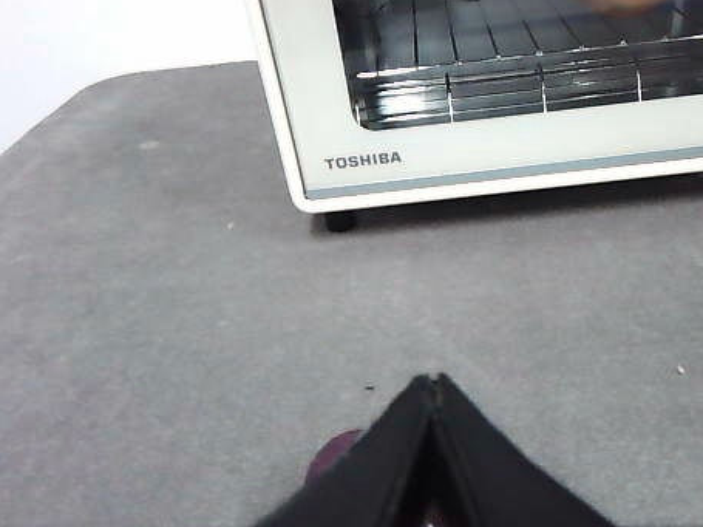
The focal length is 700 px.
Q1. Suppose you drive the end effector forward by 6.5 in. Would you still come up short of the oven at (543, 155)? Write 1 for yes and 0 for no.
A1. 1

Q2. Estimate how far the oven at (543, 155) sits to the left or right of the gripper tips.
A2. It comes to 2.4 in to the right.

